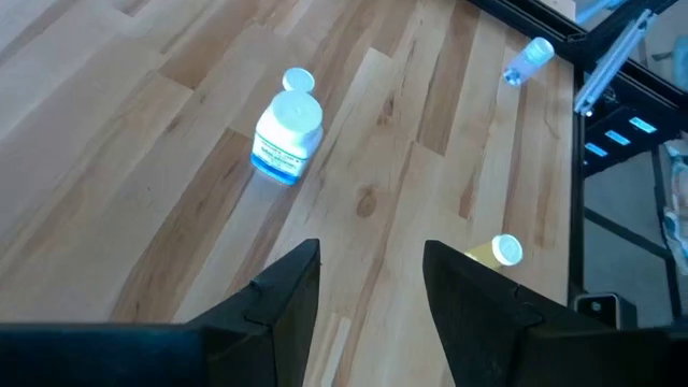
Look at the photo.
Left/right direction to push the pale yellow bottle at (498, 253) to the white bottle at (287, 138): left.
Along the image's vertical axis, the pale yellow bottle at (498, 253) is displaced from the white bottle at (287, 138) in this direction: down.
